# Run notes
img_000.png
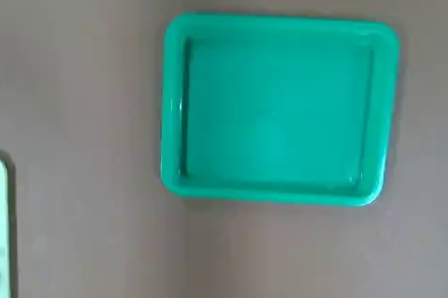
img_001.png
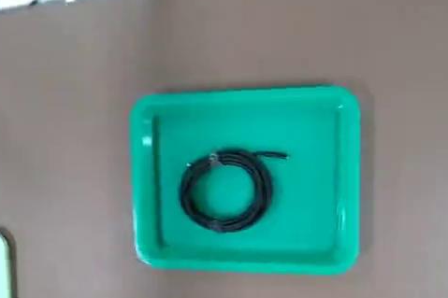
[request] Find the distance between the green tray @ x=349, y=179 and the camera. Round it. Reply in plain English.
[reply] The depth is 51 centimeters.
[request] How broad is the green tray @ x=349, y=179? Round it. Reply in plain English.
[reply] I'd put it at 34 centimeters.
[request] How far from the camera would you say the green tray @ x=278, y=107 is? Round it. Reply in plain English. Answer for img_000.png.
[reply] Its depth is about 55 centimeters.
